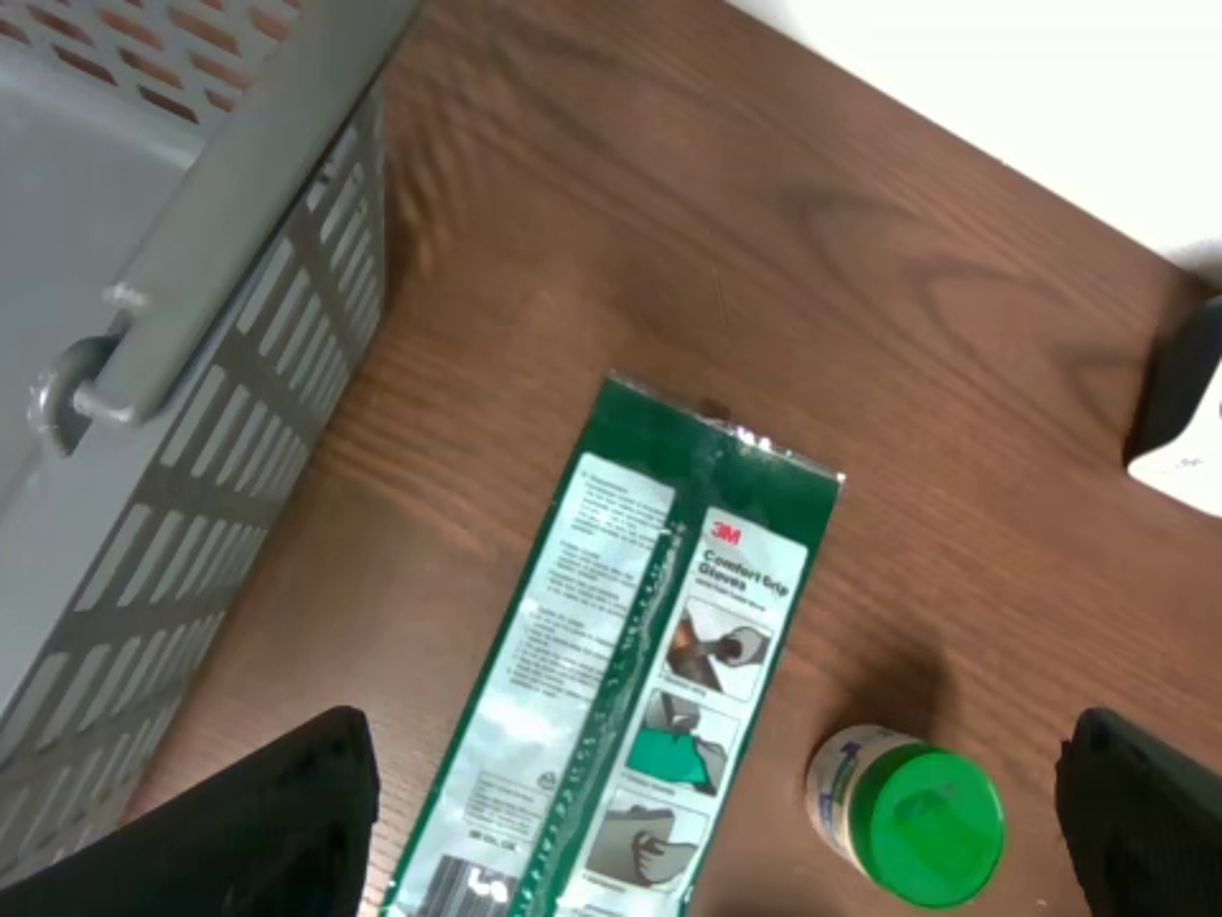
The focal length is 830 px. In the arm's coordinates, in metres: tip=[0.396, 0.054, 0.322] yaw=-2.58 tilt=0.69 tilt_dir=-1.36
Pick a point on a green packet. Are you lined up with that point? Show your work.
Green packet: pixel (599, 742)
Going straight down, the gripper lands at: (532, 649)
Offset right in the picture ≈ 0.033 m
Offset up in the picture ≈ -0.043 m
Picture right, in the arm's axes = (cos(yaw), sin(yaw)) = (cos(-2.58), sin(-2.58)) = (-0.846, -0.533)
Picture up, in the arm's axes = (-sin(yaw), cos(yaw)) = (0.533, -0.846)
Move = offset right × picture right + offset up × picture up = 0.033 × (-0.846, -0.533) + (-0.043) × (0.533, -0.846) = (-0.051, 0.019) m
Target = tip + move = (0.396, 0.054) + (-0.051, 0.019) = (0.345, 0.073) m
Distance to move = √((-0.051)² + 0.019²) = 0.054 m
Lined up (within 0.02 m)? 0.054 ≥ 0.02, so no
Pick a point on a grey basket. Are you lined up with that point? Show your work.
Grey basket: pixel (141, 266)
Going straight down, the gripper lands at: (532, 649)
Offset right in the picture ≈ -0.085 m
Offset up in the picture ≈ 0.072 m
Picture right, in the arm's axes = (cos(yaw), sin(yaw)) = (cos(-2.58), sin(-2.58)) = (-0.846, -0.533)
Picture up, in the arm's axes = (-sin(yaw), cos(yaw)) = (0.533, -0.846)
Move = offset right × picture right + offset up × picture up = -0.085 × (-0.846, -0.533) + 0.072 × (0.533, -0.846) = (0.110, -0.016) m
Target = tip + move = (0.396, 0.054) + (0.110, -0.016) = (0.506, 0.038) m
Distance to move = √(0.110² + (-0.016)²) = 0.111 m
Lined up (within 0.02 m)? 0.111 ≥ 0.02, so no
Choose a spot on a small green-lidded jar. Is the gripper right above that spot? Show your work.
Small green-lidded jar: pixel (905, 806)
Going straight down, the gripper lands at: (532, 649)
Offset right in the picture ≈ 0.157 m
Offset up in the picture ≈ -0.064 m
Picture right, in the arm's axes = (cos(yaw), sin(yaw)) = (cos(-2.58), sin(-2.58)) = (-0.846, -0.533)
Picture up, in the arm's axes = (-sin(yaw), cos(yaw)) = (0.533, -0.846)
Move = offset right × picture right + offset up × picture up = 0.157 × (-0.846, -0.533) + (-0.064) × (0.533, -0.846) = (-0.167, -0.030) m
Target = tip + move = (0.396, 0.054) + (-0.167, -0.030) = (0.229, 0.024) m
Distance to move = √((-0.167)² + (-0.030)²) = 0.170 m
Lined up (within 0.02 m)? 0.170 ≥ 0.02, so no
